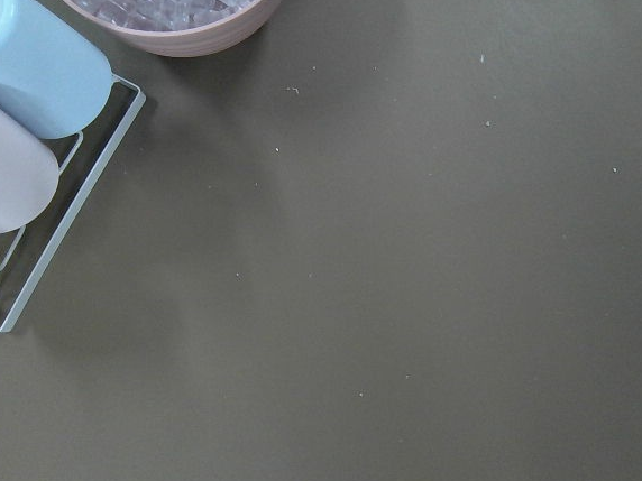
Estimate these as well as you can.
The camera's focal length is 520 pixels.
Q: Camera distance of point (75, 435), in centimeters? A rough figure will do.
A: 40 centimeters
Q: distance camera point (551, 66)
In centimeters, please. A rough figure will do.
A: 45 centimeters
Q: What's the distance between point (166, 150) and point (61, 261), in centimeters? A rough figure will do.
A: 12 centimeters
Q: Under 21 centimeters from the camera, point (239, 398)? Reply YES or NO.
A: NO
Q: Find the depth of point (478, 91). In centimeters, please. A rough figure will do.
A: 45 centimeters
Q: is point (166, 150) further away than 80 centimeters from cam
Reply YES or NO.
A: NO
